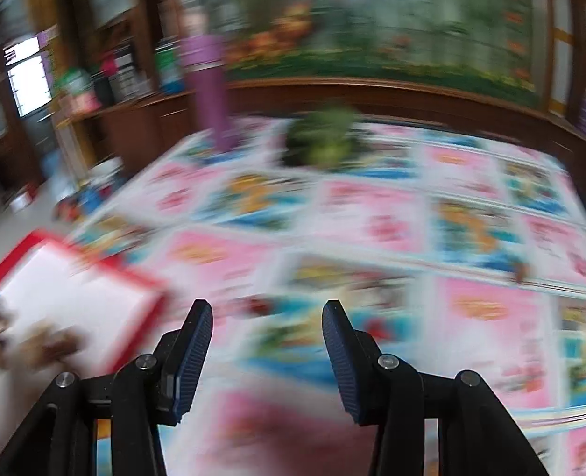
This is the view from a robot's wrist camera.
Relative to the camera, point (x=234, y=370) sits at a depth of 19.5 cm.
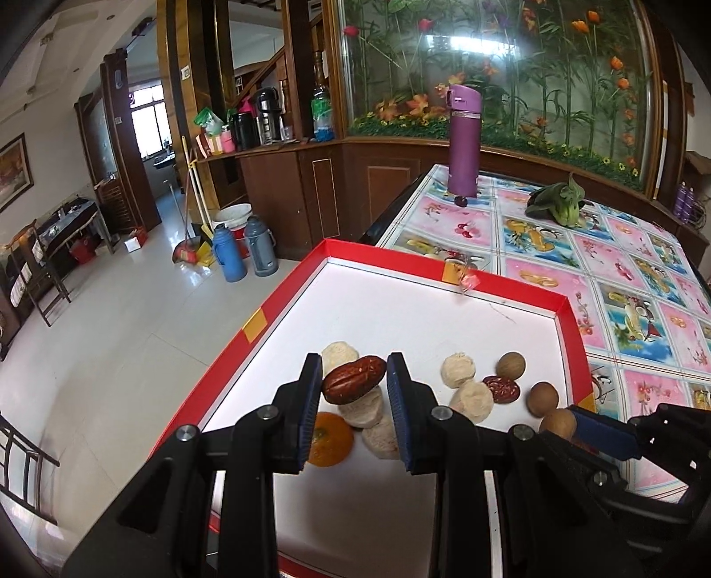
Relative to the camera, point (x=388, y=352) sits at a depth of 20.3 cm.
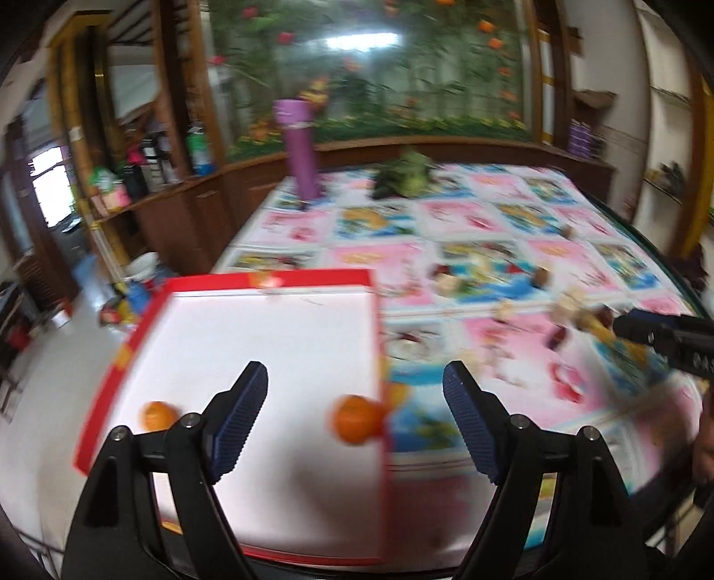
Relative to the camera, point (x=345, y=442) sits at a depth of 16.7 cm.
